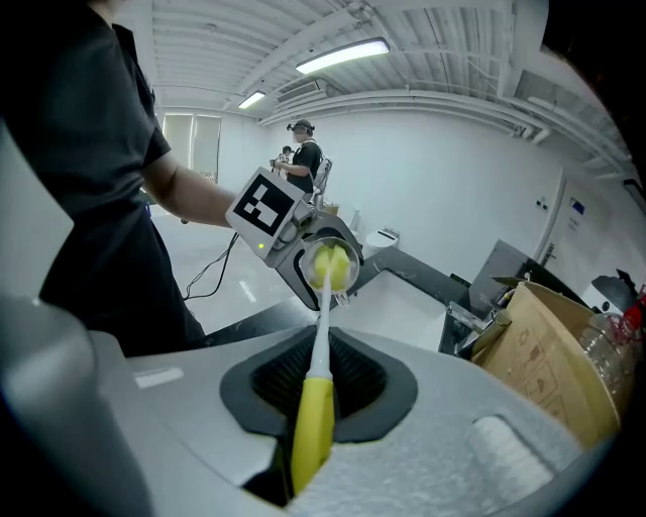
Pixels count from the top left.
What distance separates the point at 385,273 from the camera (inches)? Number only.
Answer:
23
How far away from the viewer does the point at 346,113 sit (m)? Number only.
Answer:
2.20
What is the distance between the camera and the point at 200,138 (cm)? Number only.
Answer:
283
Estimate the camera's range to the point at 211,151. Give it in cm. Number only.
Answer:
323
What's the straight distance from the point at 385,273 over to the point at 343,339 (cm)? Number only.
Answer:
57
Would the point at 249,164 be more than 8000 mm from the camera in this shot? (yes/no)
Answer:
No.
